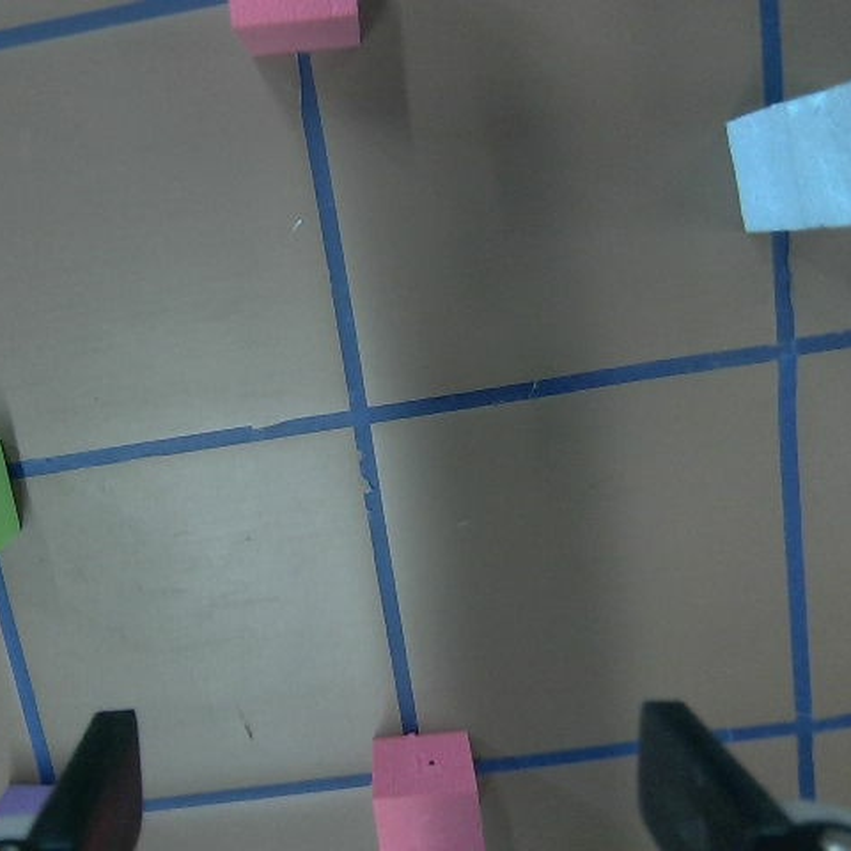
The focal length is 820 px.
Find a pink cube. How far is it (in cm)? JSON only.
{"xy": [428, 811], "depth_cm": 46.9}
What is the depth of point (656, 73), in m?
0.43
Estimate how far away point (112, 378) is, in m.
0.48
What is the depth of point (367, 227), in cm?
45.3
